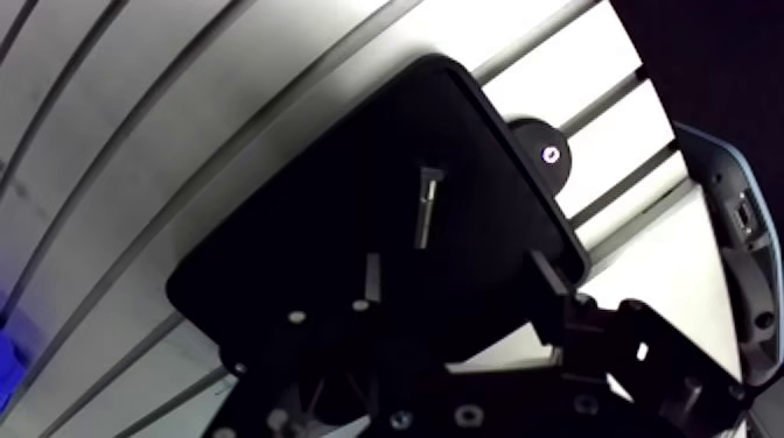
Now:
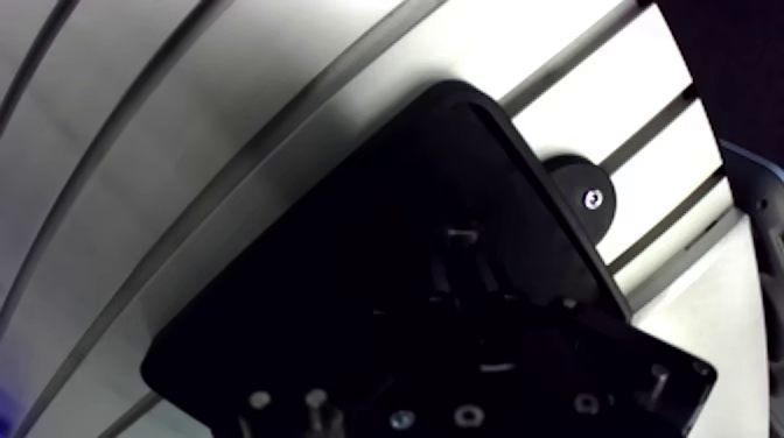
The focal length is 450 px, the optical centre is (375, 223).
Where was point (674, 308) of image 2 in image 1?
[635, 262]
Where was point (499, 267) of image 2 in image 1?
[471, 207]
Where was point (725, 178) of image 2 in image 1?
[678, 151]
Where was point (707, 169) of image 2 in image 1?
[661, 142]
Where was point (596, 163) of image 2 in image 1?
[555, 127]
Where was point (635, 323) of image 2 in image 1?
[594, 274]
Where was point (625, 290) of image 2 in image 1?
[587, 245]
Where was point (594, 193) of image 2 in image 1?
[551, 150]
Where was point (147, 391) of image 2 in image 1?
[165, 318]
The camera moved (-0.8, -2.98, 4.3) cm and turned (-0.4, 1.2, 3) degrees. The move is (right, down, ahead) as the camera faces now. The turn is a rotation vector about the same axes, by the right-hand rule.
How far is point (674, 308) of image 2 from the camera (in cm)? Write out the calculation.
Same point in image 1: (635, 262)
Lens distortion: too large to triangulate
Estimated depth ≈ 19.5 cm
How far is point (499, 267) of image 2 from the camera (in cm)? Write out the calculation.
Same point in image 1: (471, 207)
Lens distortion: small
Corrected for the turn = (471, 207) rotated by (0.4, -1.2, -3) degrees = (460, 199)
Parallax in y = 199 - 267 = -68 px
Pixels from centre = 199 - 223 = -24 px
Depth = (focal length * move down - pixels from centre * move ahead) / parallax = (450 * (-2.98) - (-24) * 4.3) / (-68) = (-1341 - (-103.2)) / (-68) = -1237.8 / (-68) = 18.2 cm
